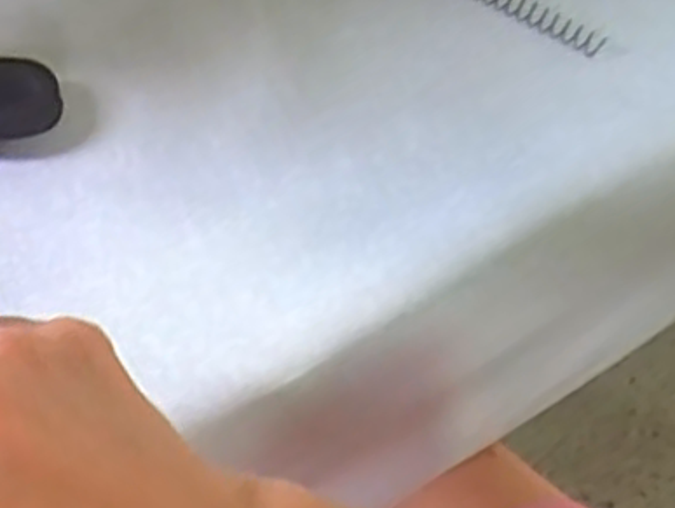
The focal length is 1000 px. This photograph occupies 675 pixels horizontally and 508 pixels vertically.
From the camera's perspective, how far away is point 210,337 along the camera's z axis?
0.390 metres

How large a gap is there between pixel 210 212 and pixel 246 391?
0.286ft

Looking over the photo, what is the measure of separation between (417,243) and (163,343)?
0.377 feet

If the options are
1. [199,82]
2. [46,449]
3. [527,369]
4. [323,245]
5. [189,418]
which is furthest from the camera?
[527,369]

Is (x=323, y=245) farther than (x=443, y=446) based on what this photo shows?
No

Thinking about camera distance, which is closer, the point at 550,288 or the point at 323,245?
the point at 323,245

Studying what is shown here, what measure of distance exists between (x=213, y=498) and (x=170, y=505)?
11 millimetres

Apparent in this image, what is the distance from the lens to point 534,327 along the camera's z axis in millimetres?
498

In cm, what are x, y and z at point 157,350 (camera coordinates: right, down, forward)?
(-7.0, 3.7, 38.4)

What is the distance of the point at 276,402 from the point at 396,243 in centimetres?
8.8

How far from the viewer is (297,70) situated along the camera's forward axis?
18.54 inches

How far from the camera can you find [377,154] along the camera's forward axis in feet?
1.470

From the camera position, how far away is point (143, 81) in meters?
0.462

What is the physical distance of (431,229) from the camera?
0.428m

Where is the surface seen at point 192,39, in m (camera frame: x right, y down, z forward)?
(-0.070, -0.104, 0.479)

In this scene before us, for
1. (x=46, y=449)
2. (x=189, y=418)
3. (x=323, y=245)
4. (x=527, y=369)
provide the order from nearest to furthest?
(x=46, y=449)
(x=189, y=418)
(x=323, y=245)
(x=527, y=369)

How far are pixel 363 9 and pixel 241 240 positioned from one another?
0.147m

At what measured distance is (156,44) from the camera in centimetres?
47.5

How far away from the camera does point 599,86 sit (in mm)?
475

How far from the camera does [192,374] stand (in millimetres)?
379

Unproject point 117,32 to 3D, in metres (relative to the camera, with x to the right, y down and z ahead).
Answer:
(-0.106, -0.107, 0.477)

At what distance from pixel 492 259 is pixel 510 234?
0.013 meters
